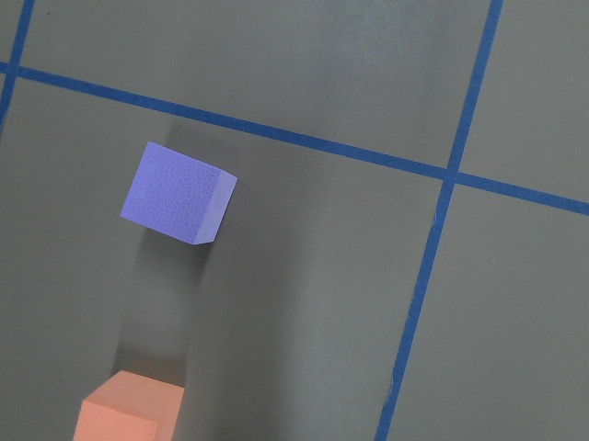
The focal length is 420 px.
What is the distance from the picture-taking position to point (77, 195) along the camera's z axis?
381mm

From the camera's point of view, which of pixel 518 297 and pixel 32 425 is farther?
pixel 32 425

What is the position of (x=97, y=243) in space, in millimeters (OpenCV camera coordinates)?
(-177, 22, 380)

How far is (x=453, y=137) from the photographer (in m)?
0.362

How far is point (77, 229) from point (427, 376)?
13.19 inches

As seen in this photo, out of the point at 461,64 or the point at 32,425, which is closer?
the point at 461,64

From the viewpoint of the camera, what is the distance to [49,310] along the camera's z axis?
0.384 metres

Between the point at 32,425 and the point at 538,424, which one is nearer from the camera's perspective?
the point at 538,424

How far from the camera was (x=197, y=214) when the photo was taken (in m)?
0.314

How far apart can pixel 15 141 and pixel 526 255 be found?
46.2cm

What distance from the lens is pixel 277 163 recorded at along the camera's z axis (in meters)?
0.370

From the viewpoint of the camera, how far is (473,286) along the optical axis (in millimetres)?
364

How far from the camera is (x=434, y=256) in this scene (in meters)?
0.365

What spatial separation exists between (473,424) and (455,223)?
174 mm

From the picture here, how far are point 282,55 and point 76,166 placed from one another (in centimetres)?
20.8

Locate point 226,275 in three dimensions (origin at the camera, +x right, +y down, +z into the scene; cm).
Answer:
(-6.0, 5.0, 37.5)

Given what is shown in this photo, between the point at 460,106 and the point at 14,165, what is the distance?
39.9 centimetres

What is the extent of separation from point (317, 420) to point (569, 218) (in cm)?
27.8

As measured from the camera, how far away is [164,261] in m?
0.378

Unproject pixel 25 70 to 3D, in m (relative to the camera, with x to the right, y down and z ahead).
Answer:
(-0.243, -0.134, 0.381)

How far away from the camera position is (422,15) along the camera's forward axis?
0.361 meters
